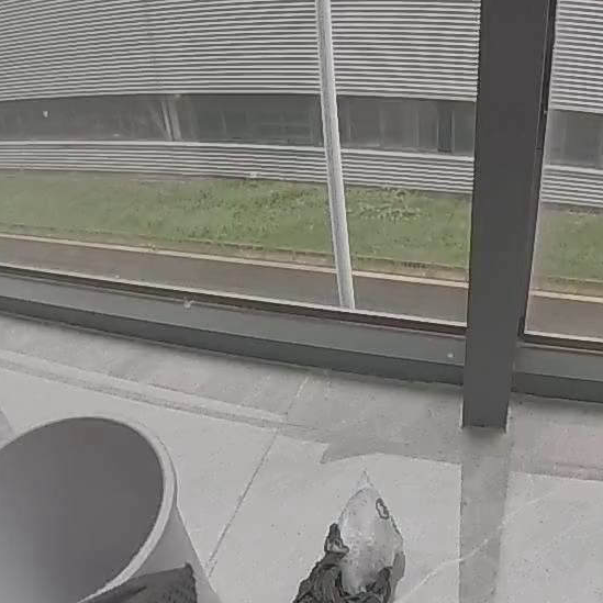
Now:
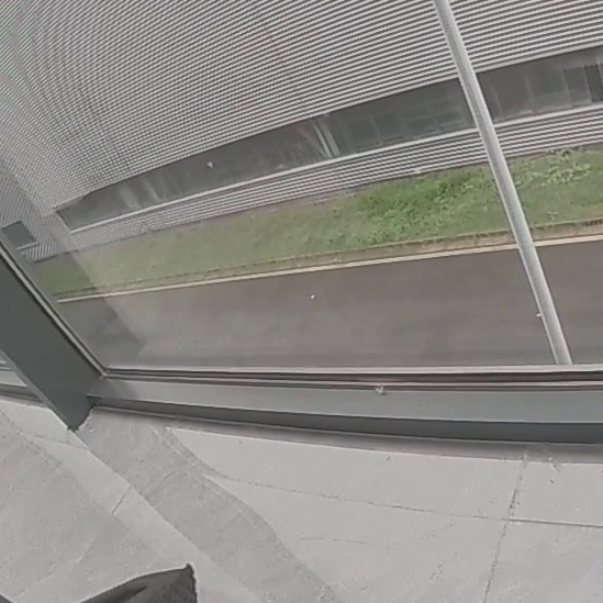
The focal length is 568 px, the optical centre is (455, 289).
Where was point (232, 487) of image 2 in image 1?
[26, 373]
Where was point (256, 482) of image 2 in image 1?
[51, 372]
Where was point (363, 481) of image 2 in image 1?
[154, 380]
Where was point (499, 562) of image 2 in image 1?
[267, 455]
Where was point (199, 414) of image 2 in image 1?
[5, 308]
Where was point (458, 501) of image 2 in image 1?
[239, 405]
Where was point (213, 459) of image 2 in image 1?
[11, 348]
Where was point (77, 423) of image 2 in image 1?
out of view
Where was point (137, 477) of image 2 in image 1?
out of view
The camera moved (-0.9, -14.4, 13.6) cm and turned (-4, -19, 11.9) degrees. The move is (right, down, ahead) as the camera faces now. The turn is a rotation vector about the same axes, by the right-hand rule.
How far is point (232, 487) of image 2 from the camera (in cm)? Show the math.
In image 1: (26, 373)
Lens distortion: too large to triangulate
Depth by eye ≈ 93.0 cm
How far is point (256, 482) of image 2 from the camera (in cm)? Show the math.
In image 1: (51, 372)
Lens distortion: too large to triangulate
Depth by eye ≈ 92.3 cm
